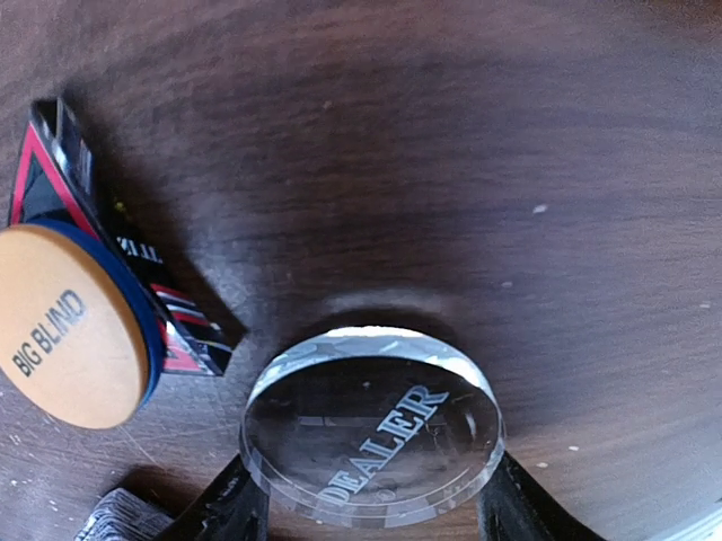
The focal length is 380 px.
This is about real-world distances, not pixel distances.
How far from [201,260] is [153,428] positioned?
58mm

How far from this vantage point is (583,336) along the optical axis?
88 mm

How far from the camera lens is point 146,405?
0.089m

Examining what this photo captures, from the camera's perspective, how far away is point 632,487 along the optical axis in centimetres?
12.7

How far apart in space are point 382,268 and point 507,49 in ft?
0.165

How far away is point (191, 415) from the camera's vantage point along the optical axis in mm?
91

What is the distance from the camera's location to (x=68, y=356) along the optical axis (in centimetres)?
6.0

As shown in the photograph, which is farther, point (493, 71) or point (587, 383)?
point (587, 383)

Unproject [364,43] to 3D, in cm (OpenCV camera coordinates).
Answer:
(0.0, -4.0, 6.0)

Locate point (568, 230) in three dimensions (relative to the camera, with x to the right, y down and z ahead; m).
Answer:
(0.044, -0.008, 0.076)

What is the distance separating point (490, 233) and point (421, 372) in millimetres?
31

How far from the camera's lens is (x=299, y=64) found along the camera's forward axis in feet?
0.201

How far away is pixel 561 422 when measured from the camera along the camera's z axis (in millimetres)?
100

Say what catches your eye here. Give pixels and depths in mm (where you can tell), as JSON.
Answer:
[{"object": "orange BIG BLIND disc", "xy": [70, 327], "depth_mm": 58}, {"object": "clear round disc marked DEALER", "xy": [372, 434]}]

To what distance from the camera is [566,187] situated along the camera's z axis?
0.238ft

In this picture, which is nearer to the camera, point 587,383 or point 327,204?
point 327,204

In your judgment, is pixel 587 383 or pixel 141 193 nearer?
pixel 141 193

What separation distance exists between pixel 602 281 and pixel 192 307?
0.095 m
